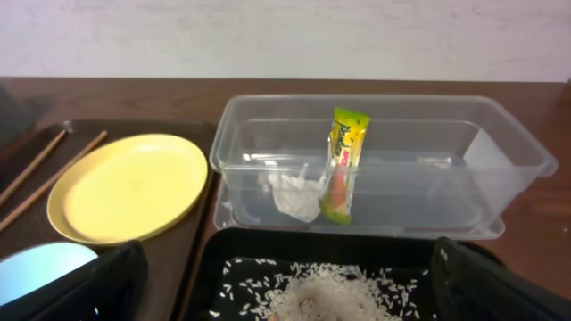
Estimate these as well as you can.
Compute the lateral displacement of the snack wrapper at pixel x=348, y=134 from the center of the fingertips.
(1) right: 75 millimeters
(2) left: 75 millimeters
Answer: (1)
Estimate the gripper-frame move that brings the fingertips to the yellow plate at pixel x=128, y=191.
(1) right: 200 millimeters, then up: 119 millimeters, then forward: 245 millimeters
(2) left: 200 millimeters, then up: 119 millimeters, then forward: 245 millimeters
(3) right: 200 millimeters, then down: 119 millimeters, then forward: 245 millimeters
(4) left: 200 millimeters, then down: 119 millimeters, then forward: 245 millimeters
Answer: (4)
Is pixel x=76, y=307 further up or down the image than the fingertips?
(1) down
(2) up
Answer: (1)
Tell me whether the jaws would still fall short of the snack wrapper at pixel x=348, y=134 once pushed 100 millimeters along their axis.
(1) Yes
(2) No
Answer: (1)
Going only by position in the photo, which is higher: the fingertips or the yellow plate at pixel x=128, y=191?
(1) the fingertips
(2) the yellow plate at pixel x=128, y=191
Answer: (2)
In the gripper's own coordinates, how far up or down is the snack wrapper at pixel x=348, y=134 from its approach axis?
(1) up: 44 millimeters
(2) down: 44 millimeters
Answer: (2)
